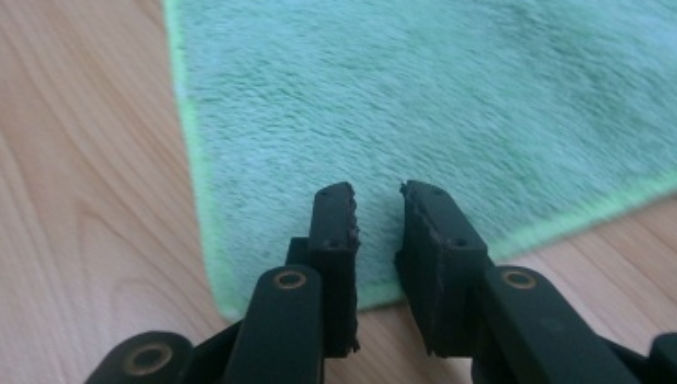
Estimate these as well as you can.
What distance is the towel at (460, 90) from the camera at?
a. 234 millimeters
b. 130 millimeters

b. 130 millimeters

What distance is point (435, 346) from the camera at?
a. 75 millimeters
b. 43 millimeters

a. 75 millimeters

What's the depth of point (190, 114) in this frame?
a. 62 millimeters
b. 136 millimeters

b. 136 millimeters

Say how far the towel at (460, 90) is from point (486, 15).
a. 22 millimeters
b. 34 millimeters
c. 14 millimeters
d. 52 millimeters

b. 34 millimeters

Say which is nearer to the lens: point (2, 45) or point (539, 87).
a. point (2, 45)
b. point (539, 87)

b. point (539, 87)

